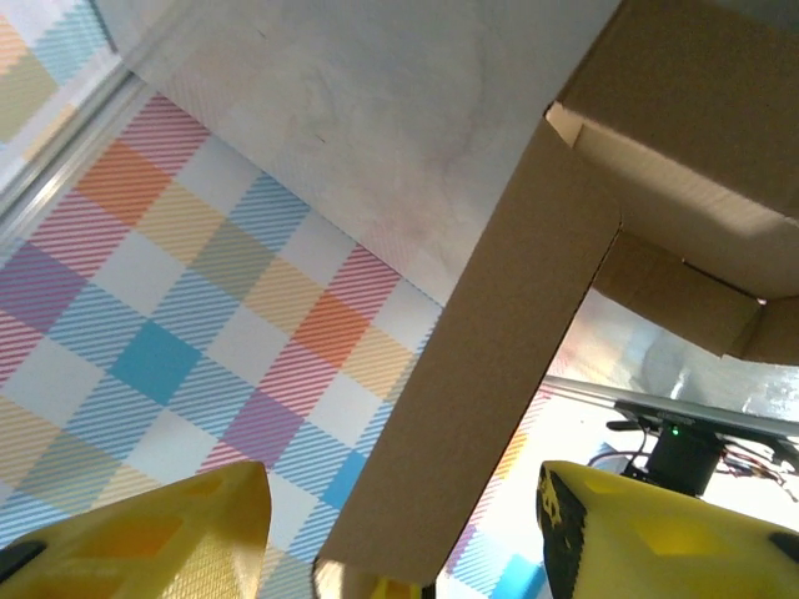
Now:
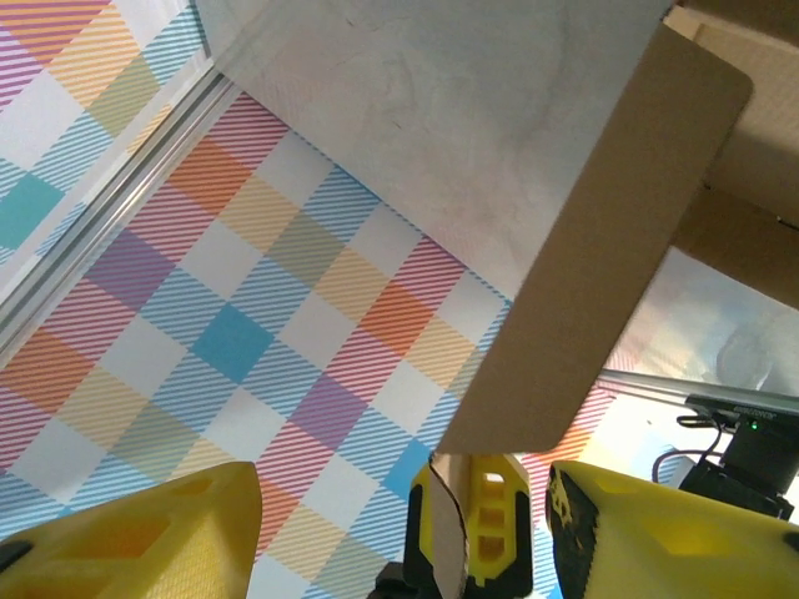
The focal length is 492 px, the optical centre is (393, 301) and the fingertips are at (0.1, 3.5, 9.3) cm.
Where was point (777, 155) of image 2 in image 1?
[677, 208]
